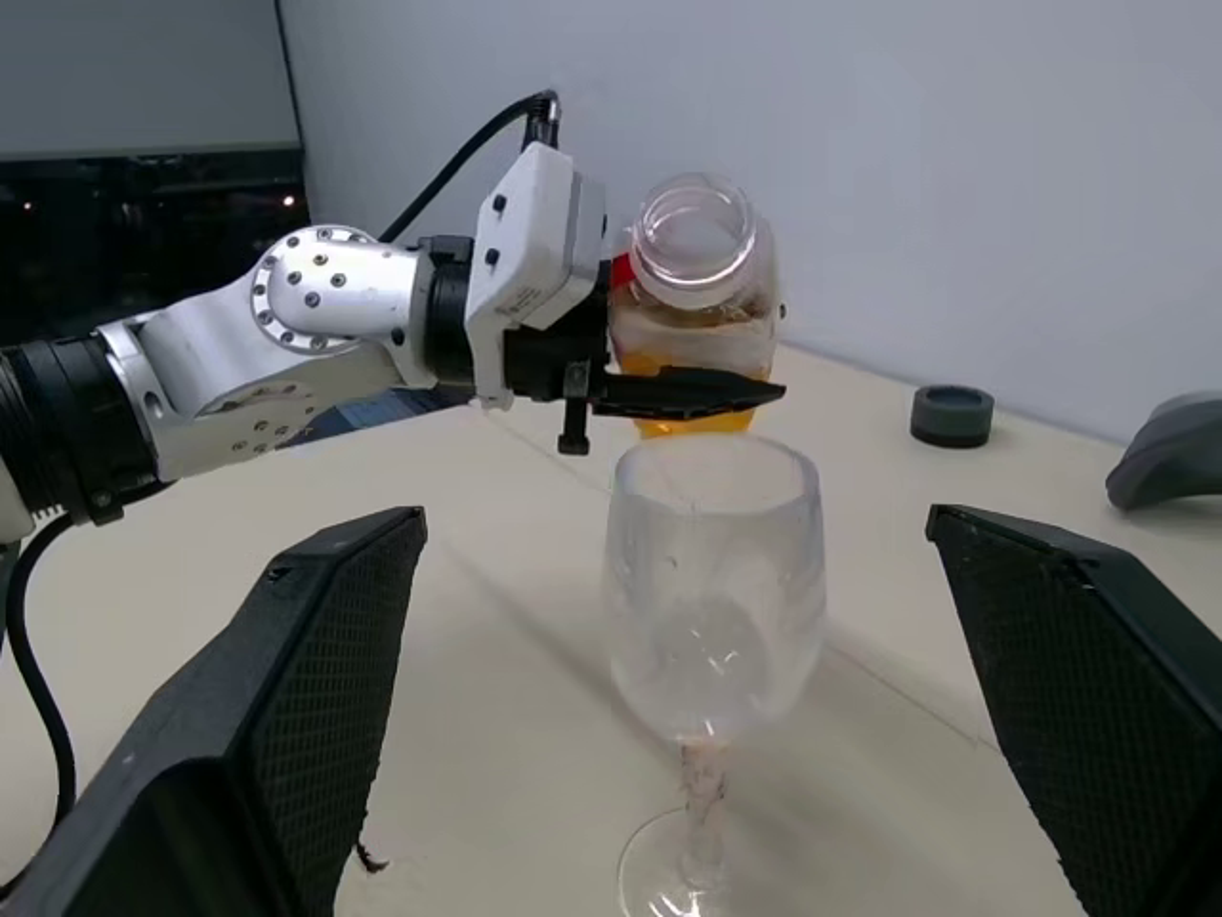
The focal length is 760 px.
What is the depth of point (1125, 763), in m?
0.07
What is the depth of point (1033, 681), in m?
0.08
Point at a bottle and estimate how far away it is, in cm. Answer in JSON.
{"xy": [697, 287], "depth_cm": 25.8}
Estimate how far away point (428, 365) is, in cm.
28.8
